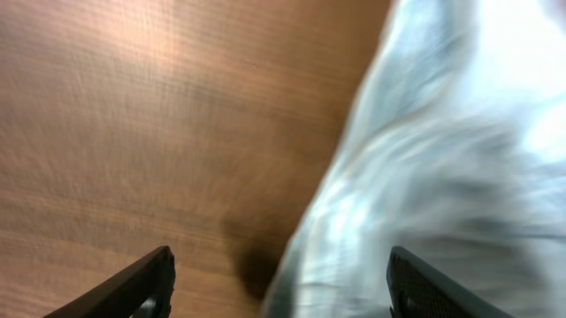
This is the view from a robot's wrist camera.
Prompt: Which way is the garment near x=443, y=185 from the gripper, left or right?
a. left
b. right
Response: b.

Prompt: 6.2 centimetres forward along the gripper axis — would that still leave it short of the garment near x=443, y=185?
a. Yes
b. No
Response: b.

